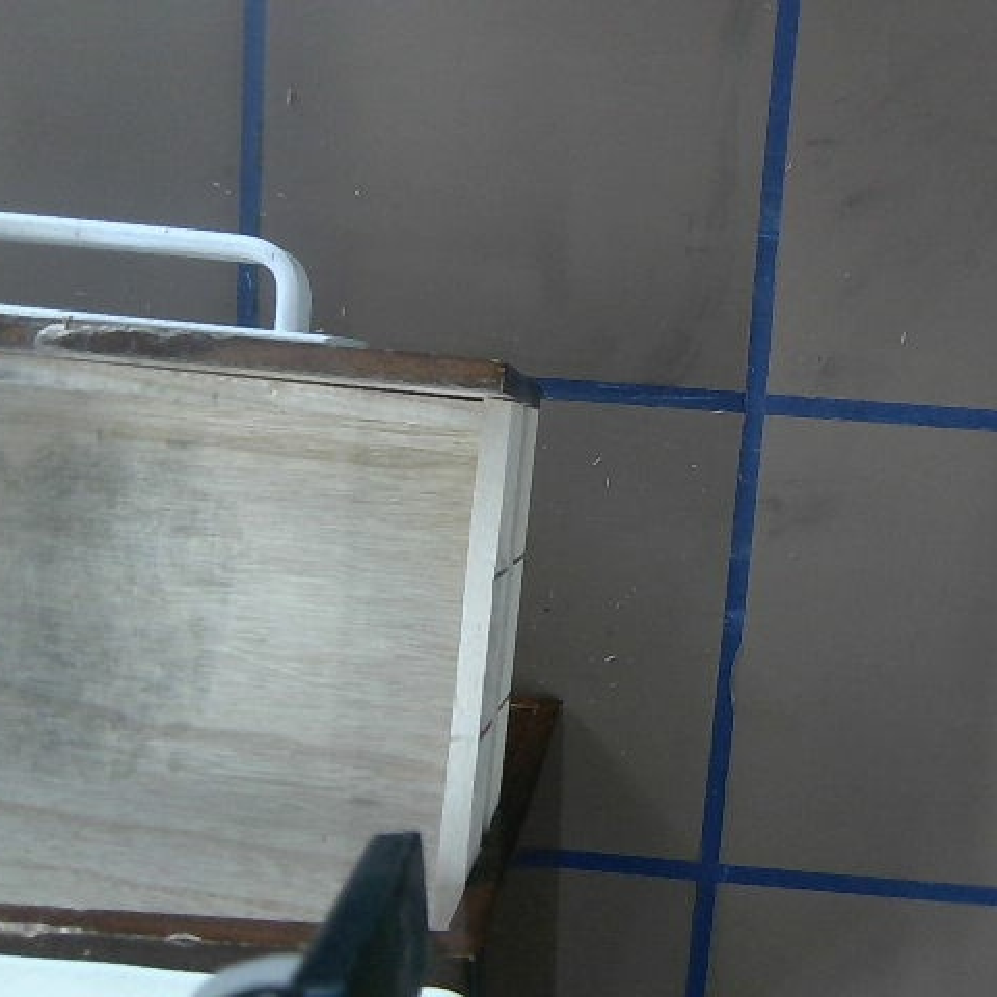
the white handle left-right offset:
0.229 m to the left.
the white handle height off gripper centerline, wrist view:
0.133 m up.
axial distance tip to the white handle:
0.177 m.
